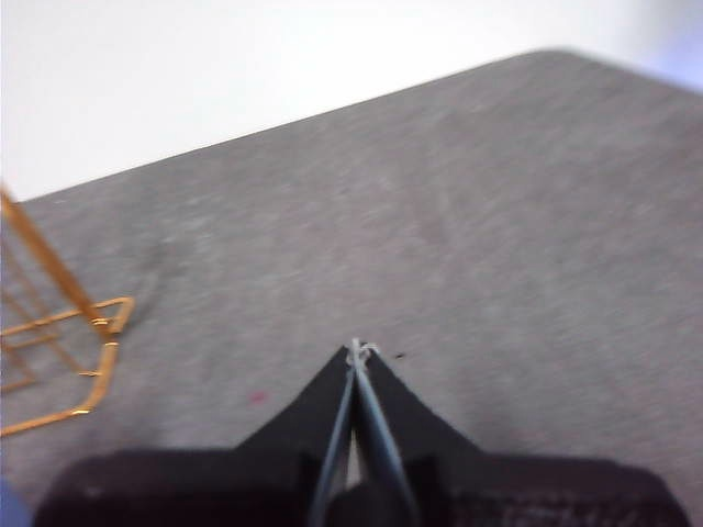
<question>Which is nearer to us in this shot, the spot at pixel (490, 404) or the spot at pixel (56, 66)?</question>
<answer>The spot at pixel (490, 404).</answer>
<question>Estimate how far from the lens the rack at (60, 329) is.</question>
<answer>16.2 inches.</answer>
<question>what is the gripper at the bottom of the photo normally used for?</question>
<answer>it's used for grabbing and holding things.</answer>
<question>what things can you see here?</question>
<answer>an orange-gold rack, a grey surface, gripper fingers, a bit of something blue</answer>
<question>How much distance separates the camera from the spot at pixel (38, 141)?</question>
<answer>27.3 inches.</answer>
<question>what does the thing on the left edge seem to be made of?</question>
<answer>it looks like metal wire or thin rods with an orange-gold finish.</answer>
